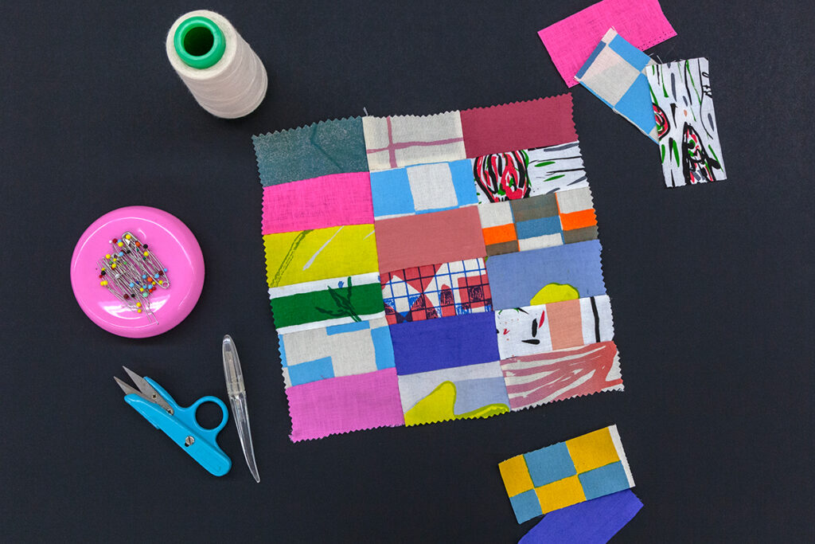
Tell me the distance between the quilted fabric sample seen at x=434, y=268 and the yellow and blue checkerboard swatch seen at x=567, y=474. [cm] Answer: ~19.6 centimeters
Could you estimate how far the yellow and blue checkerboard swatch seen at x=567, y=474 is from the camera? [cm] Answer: ~55.5 centimeters
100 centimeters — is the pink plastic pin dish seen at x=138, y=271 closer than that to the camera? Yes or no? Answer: Yes
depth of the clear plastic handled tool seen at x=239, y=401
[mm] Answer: ~547 millimeters
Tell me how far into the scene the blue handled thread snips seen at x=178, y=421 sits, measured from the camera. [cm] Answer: ~54.3 centimeters
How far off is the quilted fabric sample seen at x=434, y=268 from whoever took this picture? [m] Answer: ~0.561 meters
